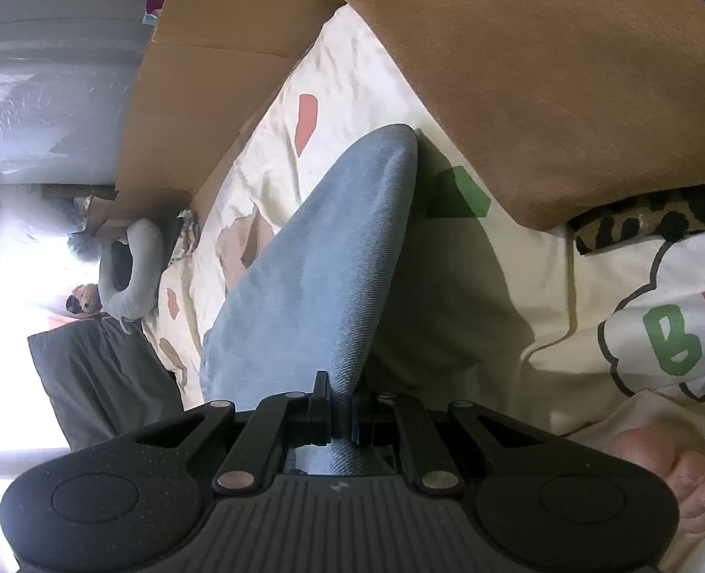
Q1. Find the distance between the surface at (116, 214) and the camera. Use inches.
A1. 29.9

Q2. The surface at (223, 189) is how far from the camera in inches?
A2. 22.5

Q3. I want to know how far the surface at (604, 116) is from the camera. Use inches.
A3. 4.1

Q4. which is deeper the surface at (560, 39) or the surface at (384, 347)
A4. surface at (384, 347)

Q5. Estimate depth: the surface at (319, 45). Use inches.
A5. 13.4

